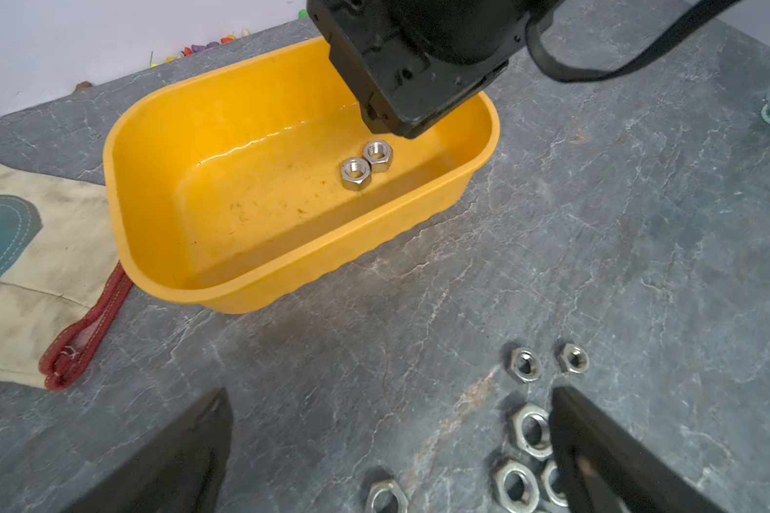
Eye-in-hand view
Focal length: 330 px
What distance is the yellow storage box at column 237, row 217 from the robot's fingertips? (in metres) Roughly is fine. Just the number.
0.21
What distance is the nut at column 354, row 170 from the robot's fingertips? (in metres) Roughly is fine. Just the number.
0.20
